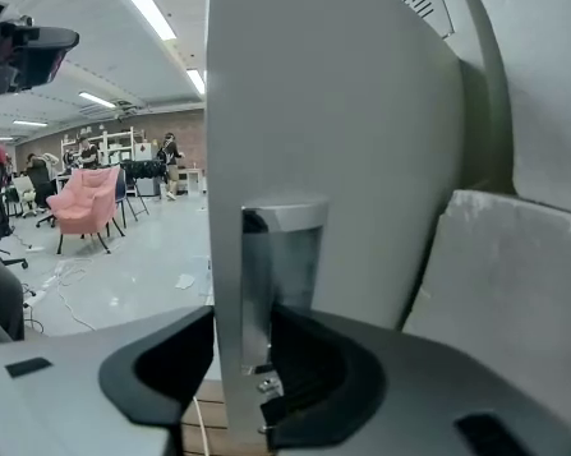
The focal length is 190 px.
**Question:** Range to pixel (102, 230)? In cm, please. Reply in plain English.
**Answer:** The depth of pixel (102, 230) is 174.4 cm.

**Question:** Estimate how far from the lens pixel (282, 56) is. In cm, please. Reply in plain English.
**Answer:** Relative to the camera, pixel (282, 56) sits at a depth of 6.8 cm.

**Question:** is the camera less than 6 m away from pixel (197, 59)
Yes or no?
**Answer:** yes

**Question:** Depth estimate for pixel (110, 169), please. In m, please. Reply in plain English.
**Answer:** Pixel (110, 169) has a depth from the camera of 1.566 m.

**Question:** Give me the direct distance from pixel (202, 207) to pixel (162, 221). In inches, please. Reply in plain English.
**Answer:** The estimated distance from pixel (162, 221) to pixel (202, 207) is 36.1 in.

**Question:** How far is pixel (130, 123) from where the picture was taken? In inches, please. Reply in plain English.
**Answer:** From the viewpoint of this photo, pixel (130, 123) is 137.1 in away.

